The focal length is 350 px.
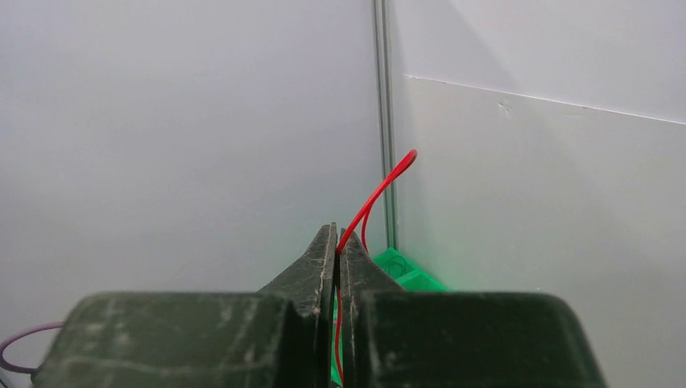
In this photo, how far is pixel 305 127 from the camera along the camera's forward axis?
0.869 meters

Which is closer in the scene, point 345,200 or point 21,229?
point 21,229

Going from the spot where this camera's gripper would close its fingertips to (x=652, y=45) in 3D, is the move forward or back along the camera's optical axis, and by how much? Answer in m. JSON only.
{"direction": "forward", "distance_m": 0.265}

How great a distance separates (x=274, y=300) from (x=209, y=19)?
796 millimetres

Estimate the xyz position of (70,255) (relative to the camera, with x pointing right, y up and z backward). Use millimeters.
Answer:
(-585, -128, -738)

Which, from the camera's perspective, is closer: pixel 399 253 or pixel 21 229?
pixel 21 229

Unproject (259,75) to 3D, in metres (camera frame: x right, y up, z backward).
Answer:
(-0.191, 0.266, -0.776)

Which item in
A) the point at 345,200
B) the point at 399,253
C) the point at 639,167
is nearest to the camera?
the point at 639,167

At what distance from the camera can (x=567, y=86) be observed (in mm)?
514

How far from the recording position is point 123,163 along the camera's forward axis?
2.365 ft

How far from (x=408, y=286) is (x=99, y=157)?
786mm

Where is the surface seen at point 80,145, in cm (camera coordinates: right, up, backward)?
(-51.7, 9.8, -67.7)

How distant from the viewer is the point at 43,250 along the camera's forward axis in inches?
28.06

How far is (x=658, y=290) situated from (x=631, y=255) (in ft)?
0.173

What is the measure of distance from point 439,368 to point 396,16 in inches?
35.55

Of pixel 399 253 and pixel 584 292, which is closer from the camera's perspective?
pixel 584 292

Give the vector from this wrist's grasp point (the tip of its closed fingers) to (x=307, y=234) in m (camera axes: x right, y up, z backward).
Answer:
(-0.102, -0.095, -0.837)

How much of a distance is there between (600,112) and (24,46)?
92.1 cm

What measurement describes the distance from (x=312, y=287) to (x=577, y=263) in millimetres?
637

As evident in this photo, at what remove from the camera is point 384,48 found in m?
0.876

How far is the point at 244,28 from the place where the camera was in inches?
28.72

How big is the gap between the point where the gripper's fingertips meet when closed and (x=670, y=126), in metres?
0.491

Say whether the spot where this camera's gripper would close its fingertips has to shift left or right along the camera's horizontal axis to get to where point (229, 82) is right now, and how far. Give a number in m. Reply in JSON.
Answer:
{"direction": "left", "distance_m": 0.247}

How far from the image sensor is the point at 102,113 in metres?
0.673

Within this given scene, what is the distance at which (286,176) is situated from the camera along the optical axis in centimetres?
89.6

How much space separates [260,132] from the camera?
82.4 centimetres

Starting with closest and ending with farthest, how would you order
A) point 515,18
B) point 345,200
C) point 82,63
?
point 515,18
point 82,63
point 345,200
